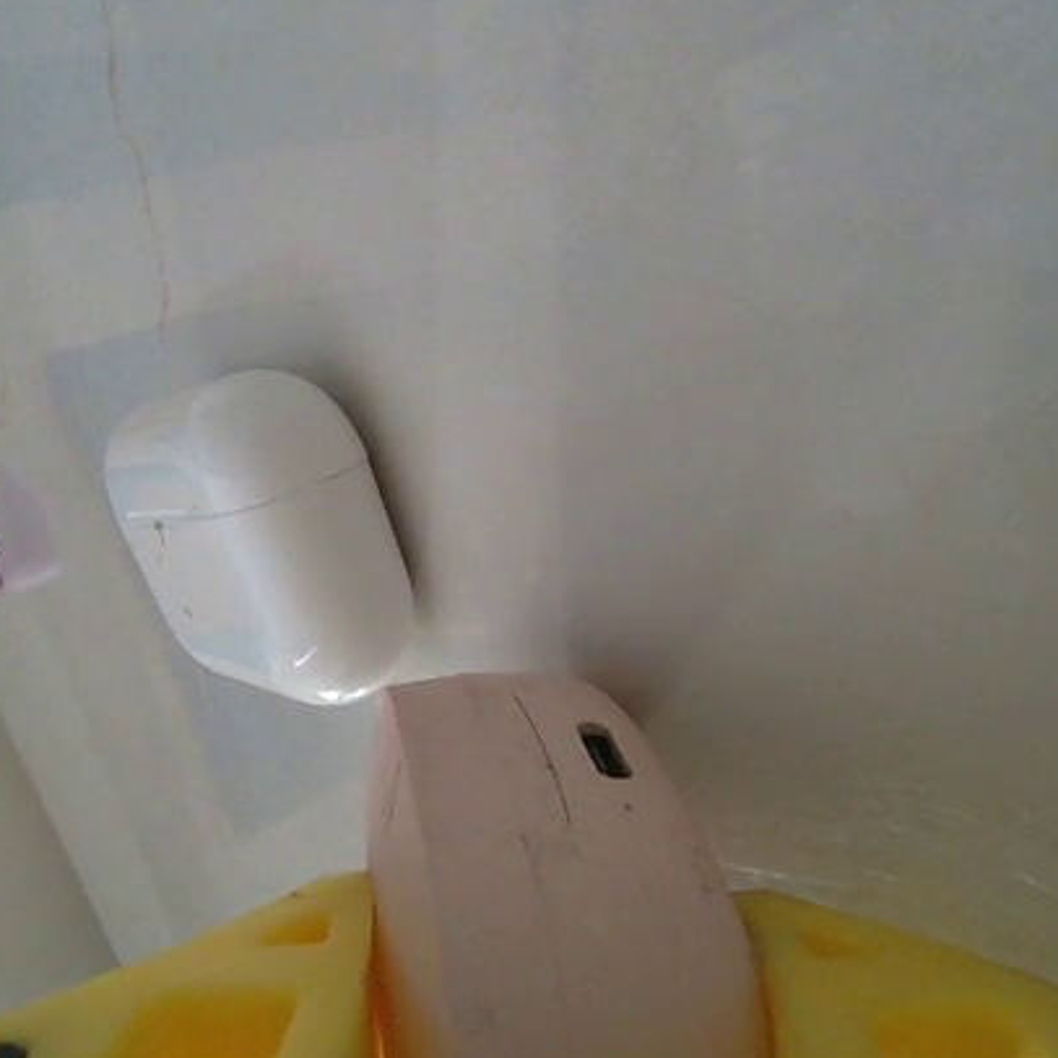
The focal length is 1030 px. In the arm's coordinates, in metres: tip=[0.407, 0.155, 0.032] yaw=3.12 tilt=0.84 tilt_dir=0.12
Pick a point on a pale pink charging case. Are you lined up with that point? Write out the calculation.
Pale pink charging case: pixel (554, 937)
Going straight down, the gripper lands at: (710, 835)
Error right in the picture ≈ 0.010 m, ignoring height (the point only appears left of the landing spot because of the viewpoint)
Error up in the picture ≈ 0.017 m, ignoring height (the point only appears below the landing spot because of the viewpoint)
Picture right, in the arm's axes = (cos(yaw), sin(yaw)) = (cos(3.12), sin(3.12)) = (-1.000, 0.022)
Picture up, in the arm's axes = (-sin(yaw), cos(yaw)) = (-0.022, -1.000)
Move = error right * picture right + error up * picture up = 0.010 * (-1.000, 0.022) + 0.017 * (-0.022, -1.000) = (-0.010, -0.017) m
Target = tip + move = (0.407, 0.155) + (-0.010, -0.017) = (0.397, 0.138) m
Length of the move = sqrt((-0.010)^2 + (-0.017)^2) = 0.01972 m
Lined up (within 0.02 m)? 0.01972 < 0.02, so yes
